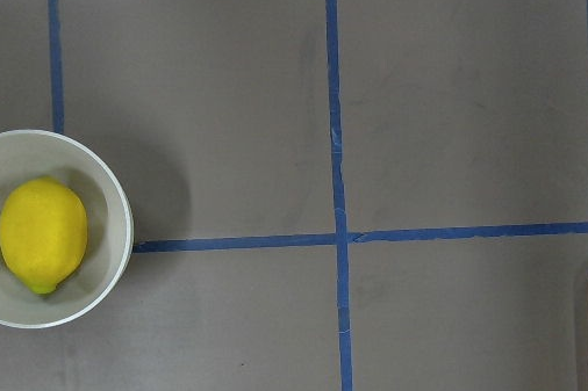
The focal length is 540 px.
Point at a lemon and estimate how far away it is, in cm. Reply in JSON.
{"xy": [42, 217], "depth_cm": 41.7}
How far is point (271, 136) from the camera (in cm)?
48.1
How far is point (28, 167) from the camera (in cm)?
44.5
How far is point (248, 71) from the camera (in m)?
0.48
